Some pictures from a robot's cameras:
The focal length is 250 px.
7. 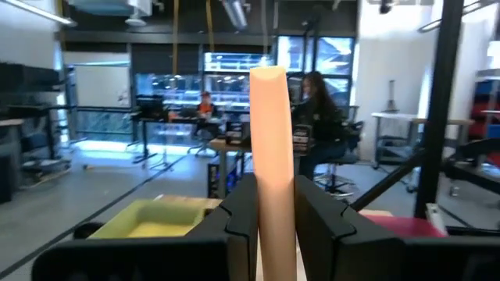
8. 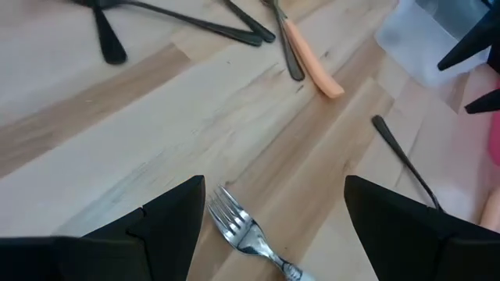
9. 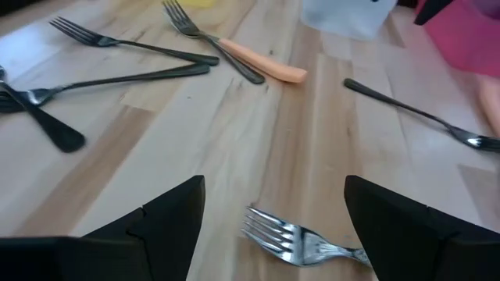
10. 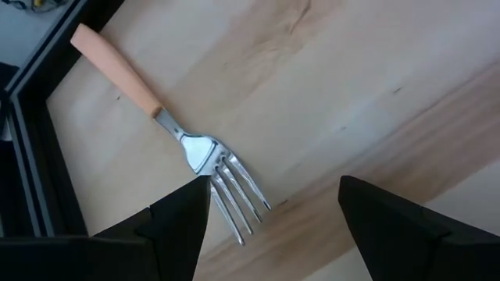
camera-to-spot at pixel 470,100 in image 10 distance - 0.09 m
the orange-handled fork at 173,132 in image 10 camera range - 0.15 m
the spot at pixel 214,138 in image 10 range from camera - 0.14 m
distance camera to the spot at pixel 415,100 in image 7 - 4.24 m
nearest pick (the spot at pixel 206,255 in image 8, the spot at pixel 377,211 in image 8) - the spot at pixel 377,211 in image 8
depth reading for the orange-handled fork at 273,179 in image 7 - 0.10 m
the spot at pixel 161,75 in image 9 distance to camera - 0.24 m
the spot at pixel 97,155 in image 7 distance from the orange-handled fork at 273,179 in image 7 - 5.07 m
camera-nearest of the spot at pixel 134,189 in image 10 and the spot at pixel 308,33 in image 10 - the spot at pixel 308,33 in image 10
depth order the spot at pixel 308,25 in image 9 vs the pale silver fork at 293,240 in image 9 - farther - the spot at pixel 308,25 in image 9
